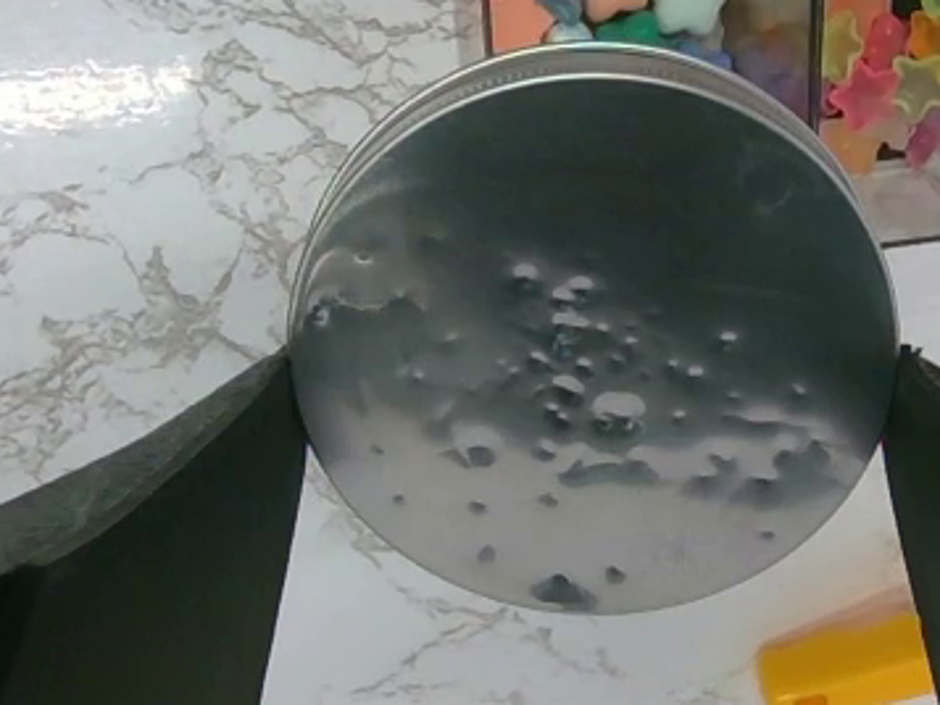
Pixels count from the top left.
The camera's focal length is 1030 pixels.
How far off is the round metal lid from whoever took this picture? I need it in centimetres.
13.1

